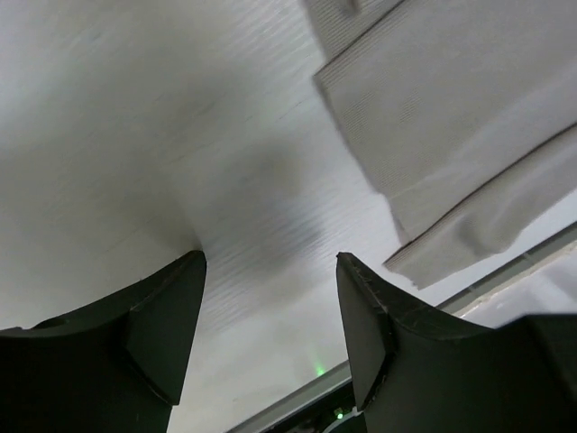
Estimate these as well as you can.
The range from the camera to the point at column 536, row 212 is 21.1 centimetres.
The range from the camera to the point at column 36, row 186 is 10.3 centimetres.
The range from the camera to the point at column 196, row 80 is 10.0 centimetres.
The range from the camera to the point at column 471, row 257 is 22.9 centimetres.
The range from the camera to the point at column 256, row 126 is 11.6 centimetres.
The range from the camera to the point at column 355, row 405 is 32.3 centimetres.
